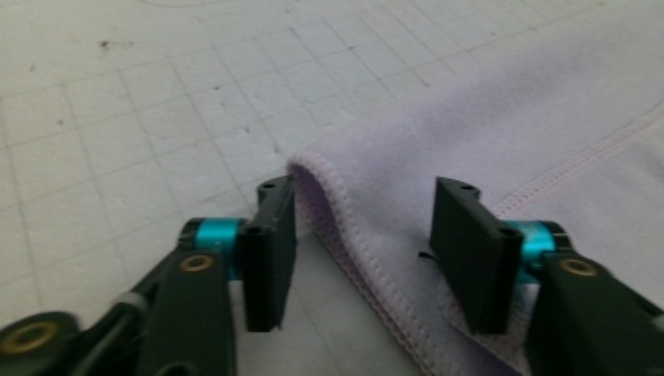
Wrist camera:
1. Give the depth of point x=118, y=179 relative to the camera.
11.1 cm
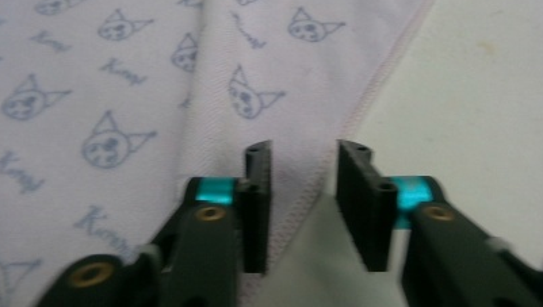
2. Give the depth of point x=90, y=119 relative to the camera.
13.6 cm
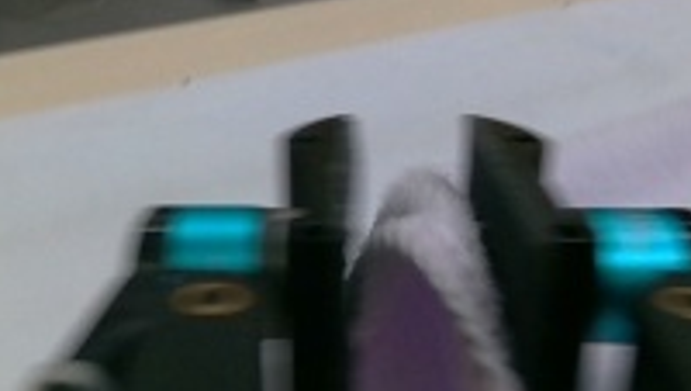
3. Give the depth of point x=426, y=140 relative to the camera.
28.9 cm
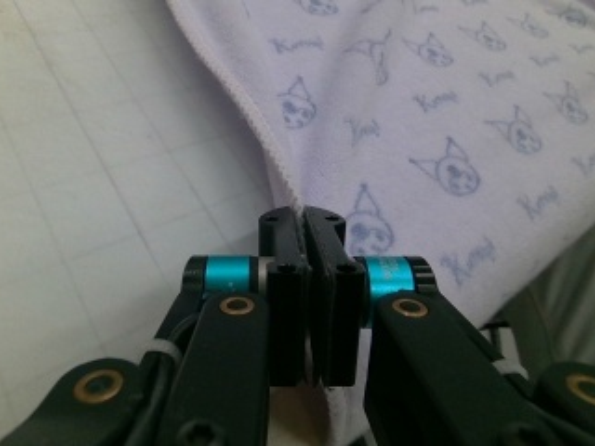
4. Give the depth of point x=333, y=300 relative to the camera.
7.6 cm
